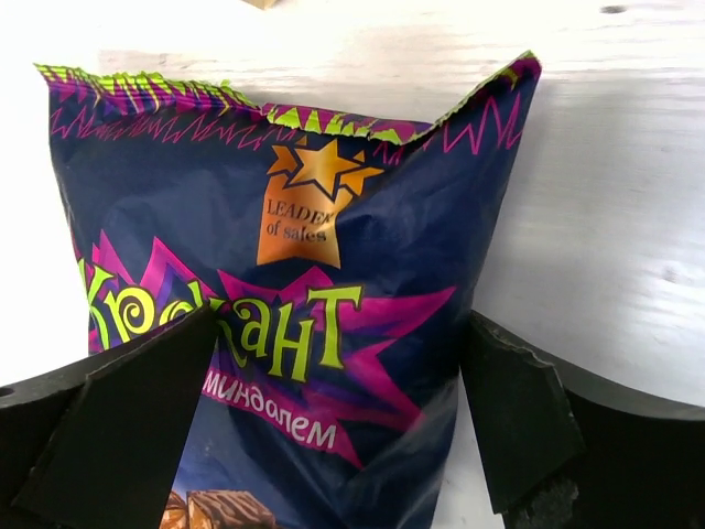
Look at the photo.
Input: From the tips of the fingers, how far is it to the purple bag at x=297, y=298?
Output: 3.3 centimeters in a straight line.
